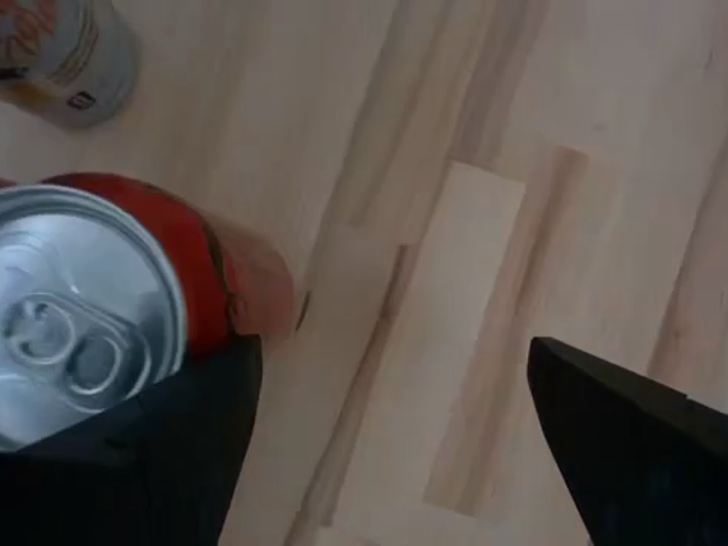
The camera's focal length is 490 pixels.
(1) For the fingertips to meet the red can at (x=31, y=326), what sideways, vertical and forward/back shift is required, in inches? Answer in a sentence.
Solution: The red can at (x=31, y=326) is 2.8 inches left, 0.6 inches up and 0.6 inches back.
